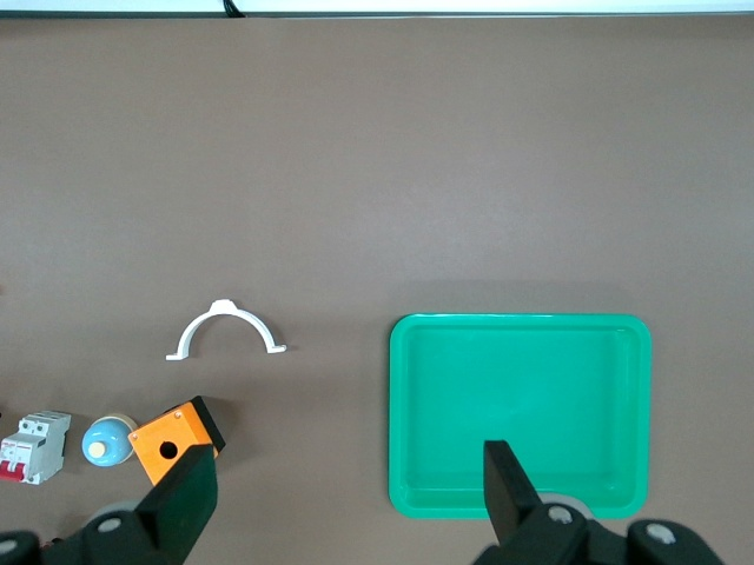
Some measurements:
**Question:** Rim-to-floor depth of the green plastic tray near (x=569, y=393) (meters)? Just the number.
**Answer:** 0.024

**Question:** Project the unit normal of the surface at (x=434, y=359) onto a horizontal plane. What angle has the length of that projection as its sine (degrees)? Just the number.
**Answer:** 0

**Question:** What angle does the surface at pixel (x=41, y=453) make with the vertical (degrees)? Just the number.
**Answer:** 2

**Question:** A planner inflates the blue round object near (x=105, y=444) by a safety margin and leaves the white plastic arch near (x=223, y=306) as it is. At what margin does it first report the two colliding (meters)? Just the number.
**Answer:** 0.096

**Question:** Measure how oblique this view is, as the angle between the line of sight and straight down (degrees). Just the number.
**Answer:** 1

